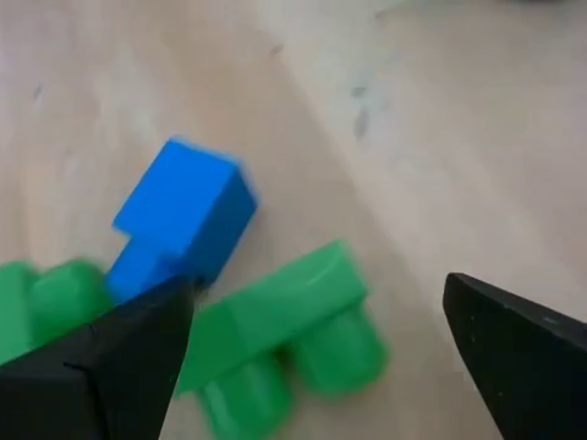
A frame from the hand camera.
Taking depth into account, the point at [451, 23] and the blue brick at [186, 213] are 0.132 metres apart.
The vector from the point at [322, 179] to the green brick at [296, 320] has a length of 0.062 metres.
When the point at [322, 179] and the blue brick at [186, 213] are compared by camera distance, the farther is the point at [322, 179].
